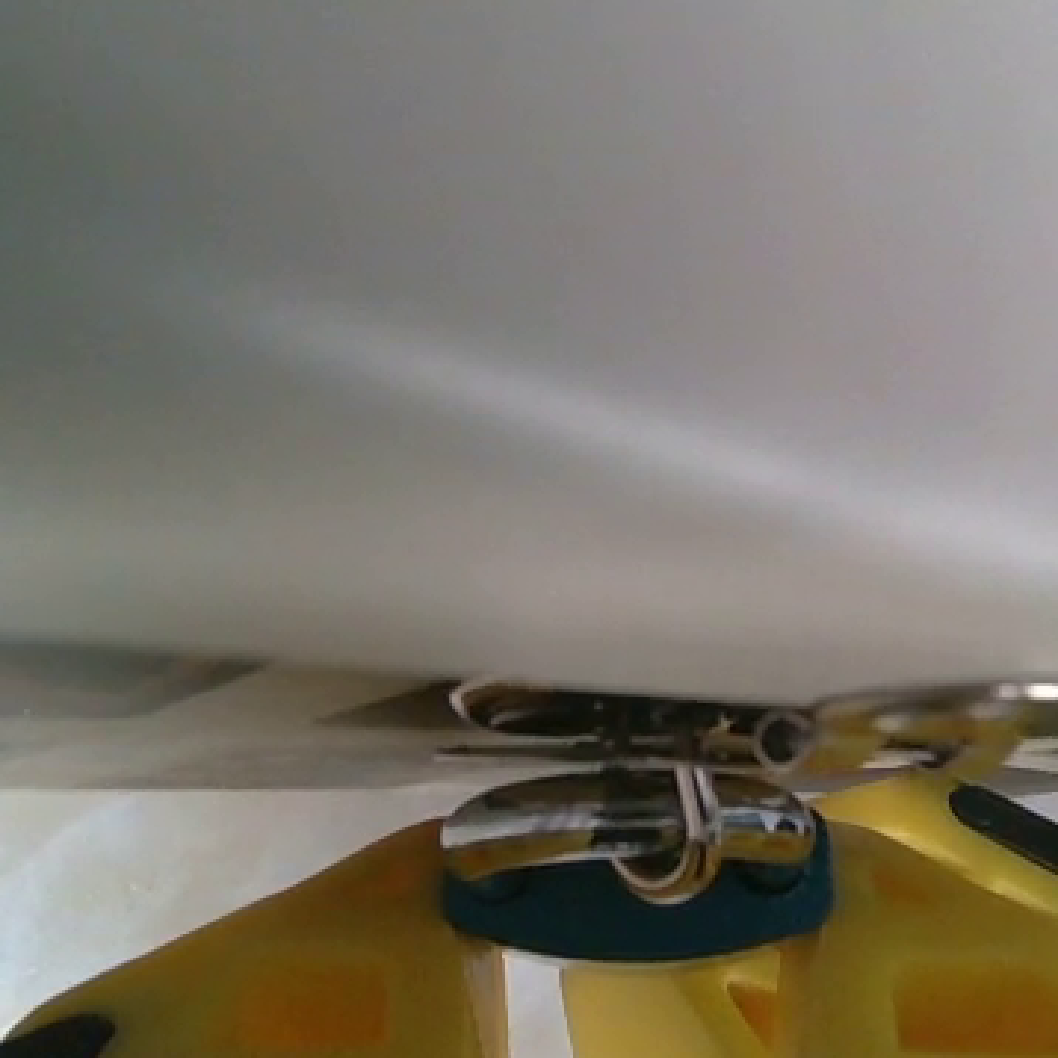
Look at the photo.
open gripper how much for the blue padlock?
1. 1.1 inches
2. 0.5 inches
2
How much does the blue padlock measure along its longest side?
1.0 inches
which is nearer, the blue padlock or the cream box
1. the blue padlock
2. the cream box
2
